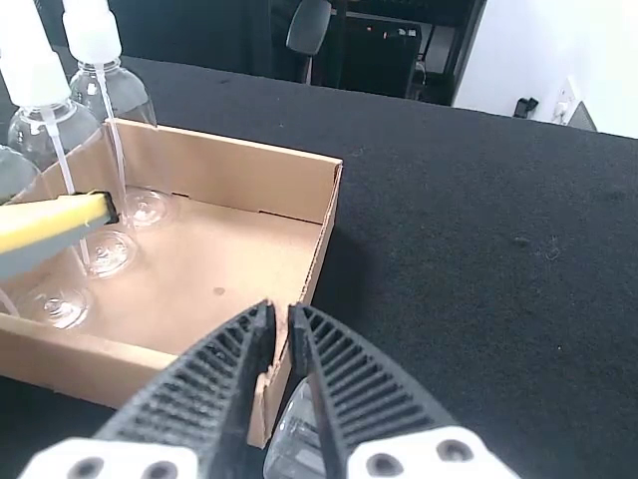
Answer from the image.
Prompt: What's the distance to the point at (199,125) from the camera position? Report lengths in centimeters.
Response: 36.9 cm

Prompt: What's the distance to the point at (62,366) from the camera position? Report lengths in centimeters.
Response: 17.9 cm

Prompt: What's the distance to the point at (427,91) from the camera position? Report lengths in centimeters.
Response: 147.4 cm

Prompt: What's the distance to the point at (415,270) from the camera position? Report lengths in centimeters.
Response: 26.8 cm

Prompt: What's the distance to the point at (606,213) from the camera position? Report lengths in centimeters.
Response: 31.3 cm

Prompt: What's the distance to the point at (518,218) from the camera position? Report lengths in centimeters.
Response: 30.5 cm

